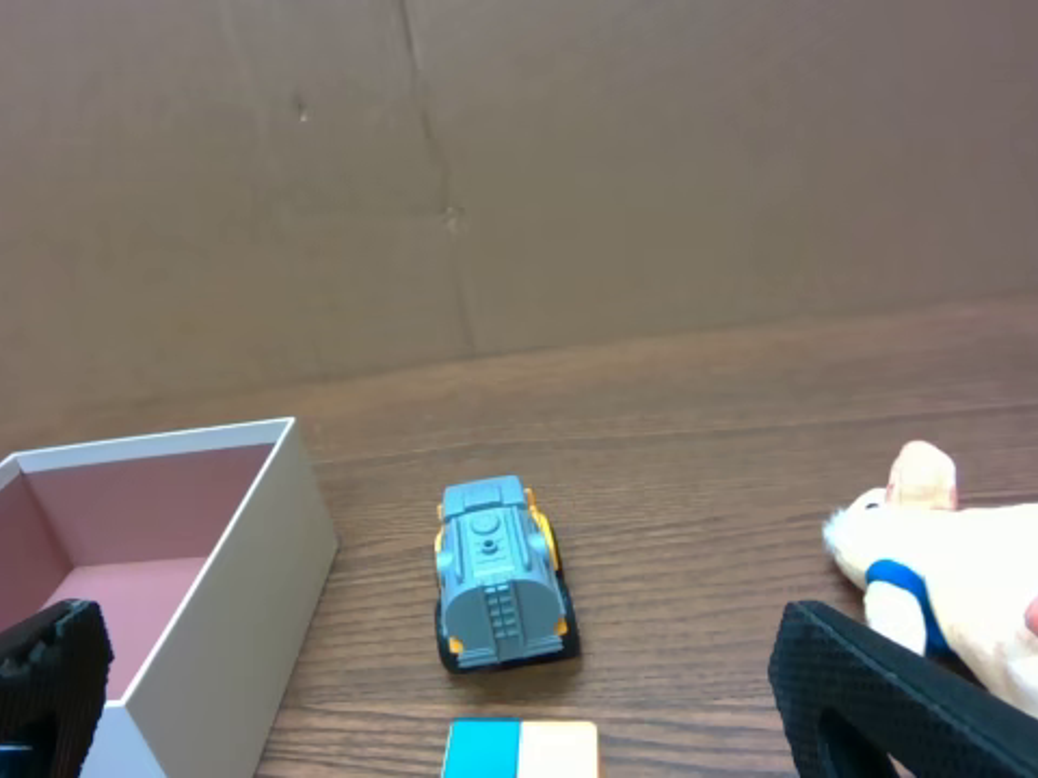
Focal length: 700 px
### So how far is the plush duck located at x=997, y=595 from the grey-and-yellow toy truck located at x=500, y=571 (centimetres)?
That's roughly 17.2 cm.

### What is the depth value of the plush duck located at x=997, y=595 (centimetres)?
Depth: 23.7 cm.

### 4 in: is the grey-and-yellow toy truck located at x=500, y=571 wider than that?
No.

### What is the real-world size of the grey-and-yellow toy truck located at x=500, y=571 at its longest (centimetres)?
Estimated 8.4 cm.

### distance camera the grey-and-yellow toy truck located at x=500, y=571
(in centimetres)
About 28.5 cm from the camera.

